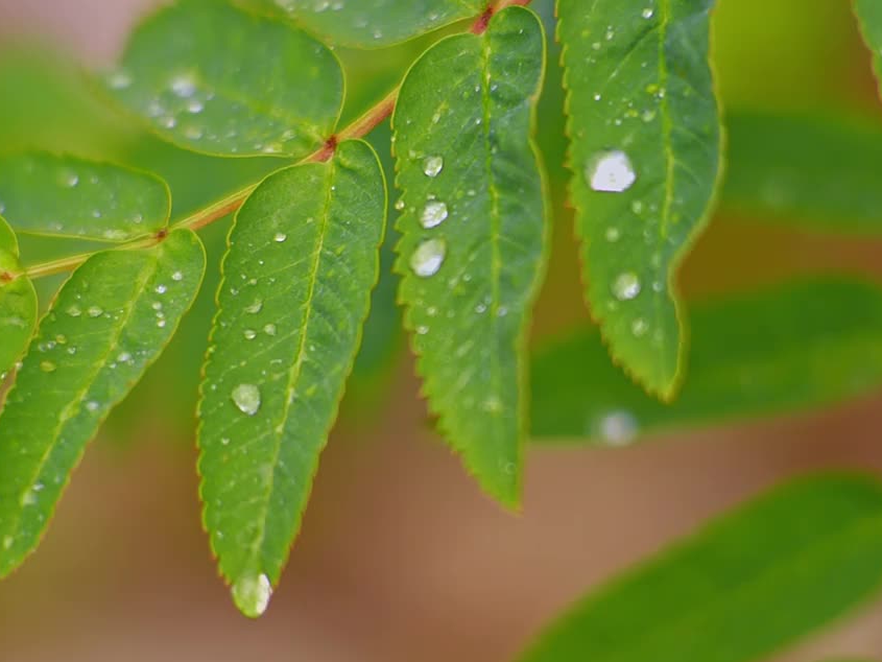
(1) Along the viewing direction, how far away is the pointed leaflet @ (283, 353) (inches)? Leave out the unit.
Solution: 5.1
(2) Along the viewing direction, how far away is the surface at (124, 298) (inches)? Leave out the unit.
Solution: 5.2
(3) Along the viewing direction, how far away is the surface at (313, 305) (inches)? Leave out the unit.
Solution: 5.2
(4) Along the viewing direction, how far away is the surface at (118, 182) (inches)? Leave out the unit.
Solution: 5.4
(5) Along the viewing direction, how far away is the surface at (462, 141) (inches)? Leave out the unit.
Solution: 5.2
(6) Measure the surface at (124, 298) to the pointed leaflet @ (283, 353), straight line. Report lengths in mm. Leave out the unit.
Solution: 15
